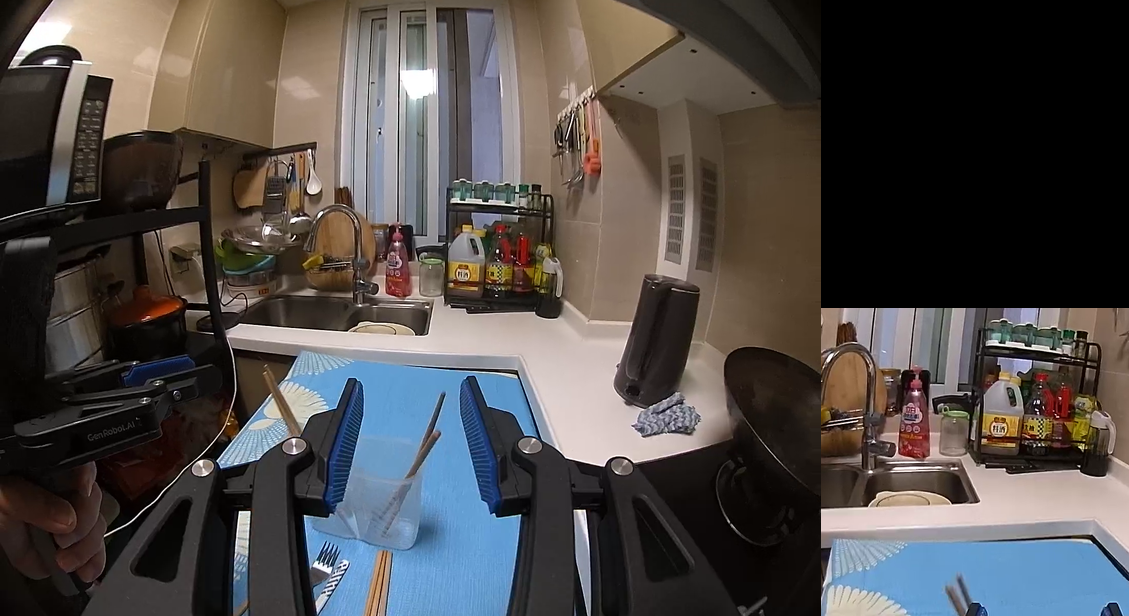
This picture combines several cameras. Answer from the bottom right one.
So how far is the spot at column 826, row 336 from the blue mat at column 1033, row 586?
1016 mm

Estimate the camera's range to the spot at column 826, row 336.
1084 mm

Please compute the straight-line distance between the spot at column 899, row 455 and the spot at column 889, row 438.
66 mm

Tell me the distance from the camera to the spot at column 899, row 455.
1167 mm

